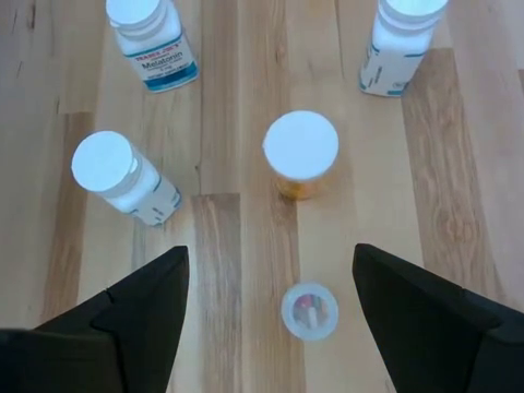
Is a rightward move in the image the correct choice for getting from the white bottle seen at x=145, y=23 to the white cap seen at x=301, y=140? yes
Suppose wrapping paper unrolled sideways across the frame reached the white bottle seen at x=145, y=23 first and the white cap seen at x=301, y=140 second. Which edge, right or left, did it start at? left
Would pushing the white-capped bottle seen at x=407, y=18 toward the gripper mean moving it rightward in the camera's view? no
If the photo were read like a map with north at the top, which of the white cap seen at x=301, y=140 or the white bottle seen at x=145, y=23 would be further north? the white bottle
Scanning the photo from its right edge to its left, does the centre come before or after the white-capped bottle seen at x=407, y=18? after
